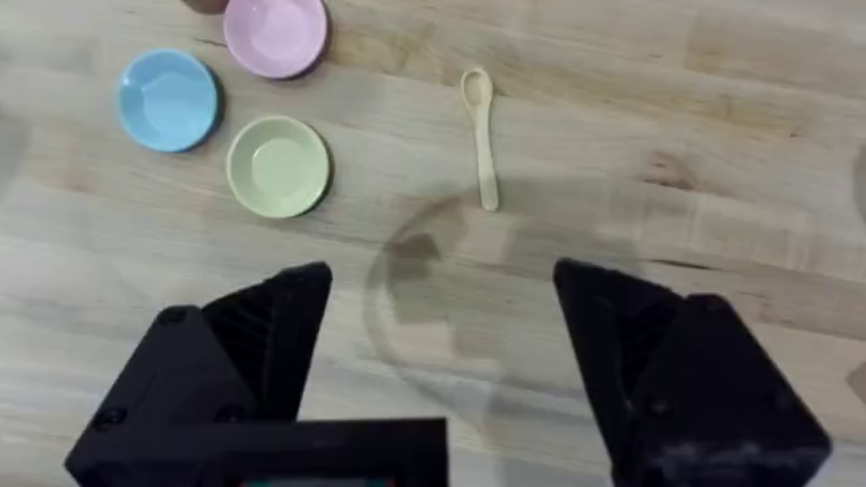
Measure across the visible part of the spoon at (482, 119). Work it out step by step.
Real size ~ 10.9 cm
Opposite edges: (474, 69), (497, 208)
Size in pixels = sqrt((497 - 474)**2 + (208 - 69)**2) = 141 px
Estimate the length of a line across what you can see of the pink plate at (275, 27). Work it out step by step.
Real size ~ 7.6 cm
Opposite edges: (226, 39), (325, 39)
Size in pixels = 325 - 226 = 99 px
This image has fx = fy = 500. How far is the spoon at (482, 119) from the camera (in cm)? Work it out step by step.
Depth = focal length * real size / size in pixels = 500 * 10.9 / 141 = 38.7 cm
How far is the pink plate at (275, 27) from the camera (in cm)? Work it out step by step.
Depth = focal length * real size / size in pixels = 500 * 7.6 / 99 = 38.4 cm
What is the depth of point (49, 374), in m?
0.41
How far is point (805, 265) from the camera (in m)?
0.39
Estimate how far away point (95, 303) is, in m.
0.40
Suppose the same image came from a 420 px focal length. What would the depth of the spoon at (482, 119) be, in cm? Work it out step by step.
Depth = focal length * real size / size in pixels = 420 * 10.9 / 141 = 32.5 cm
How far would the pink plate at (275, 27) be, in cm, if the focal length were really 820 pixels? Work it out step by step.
Depth = focal length * real size / size in pixels = 820 * 7.6 / 99 = 62.9 cm
